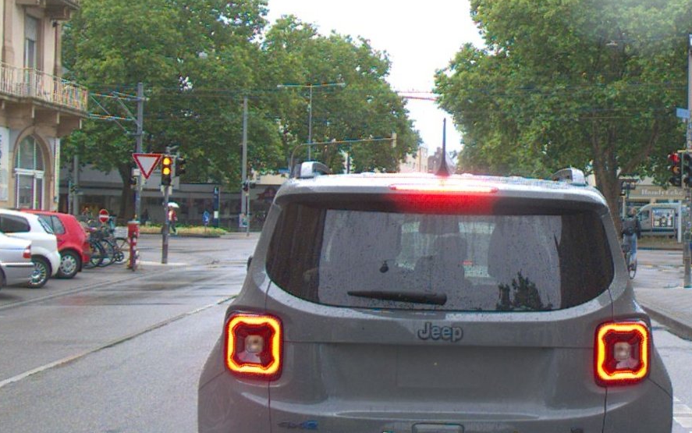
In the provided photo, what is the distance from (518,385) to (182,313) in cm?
1676

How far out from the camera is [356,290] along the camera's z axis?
14.7 ft

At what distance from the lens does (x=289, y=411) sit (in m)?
4.39

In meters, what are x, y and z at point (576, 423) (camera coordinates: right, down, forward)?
(0.79, 0.68, 4.29)

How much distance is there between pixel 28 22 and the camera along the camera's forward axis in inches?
1749

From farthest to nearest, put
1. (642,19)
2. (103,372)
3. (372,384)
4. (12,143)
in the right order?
(642,19) → (12,143) → (103,372) → (372,384)

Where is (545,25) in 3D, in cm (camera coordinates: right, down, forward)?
(1118, -1025, 6996)

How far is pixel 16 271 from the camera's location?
77.5ft

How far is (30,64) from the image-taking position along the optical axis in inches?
1778

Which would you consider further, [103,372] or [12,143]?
[12,143]

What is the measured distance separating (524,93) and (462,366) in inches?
2682

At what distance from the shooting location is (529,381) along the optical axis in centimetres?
432

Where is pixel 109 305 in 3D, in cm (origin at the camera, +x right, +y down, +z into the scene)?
(-407, 147, 2270)

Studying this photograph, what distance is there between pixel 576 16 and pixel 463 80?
25.8 ft

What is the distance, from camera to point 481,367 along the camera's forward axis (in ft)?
14.4

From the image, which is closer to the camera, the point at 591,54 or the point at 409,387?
the point at 409,387

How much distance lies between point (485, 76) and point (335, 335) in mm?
70404

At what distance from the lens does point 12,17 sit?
42289mm

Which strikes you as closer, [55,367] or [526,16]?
[55,367]

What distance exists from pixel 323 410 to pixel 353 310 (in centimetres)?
34

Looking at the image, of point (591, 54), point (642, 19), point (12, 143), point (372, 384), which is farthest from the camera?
point (591, 54)

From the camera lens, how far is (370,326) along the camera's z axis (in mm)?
4352

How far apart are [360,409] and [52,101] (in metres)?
40.5
